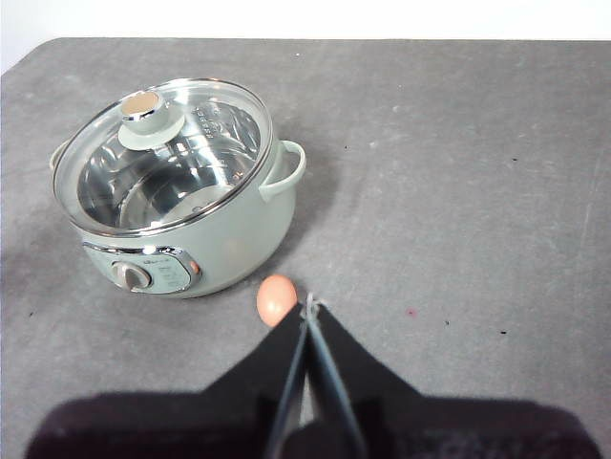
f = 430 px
jaw tips to the egg located at (277, 295) forward along the tool axis: 27 cm.
lateral correction for the egg located at (277, 295): Left.
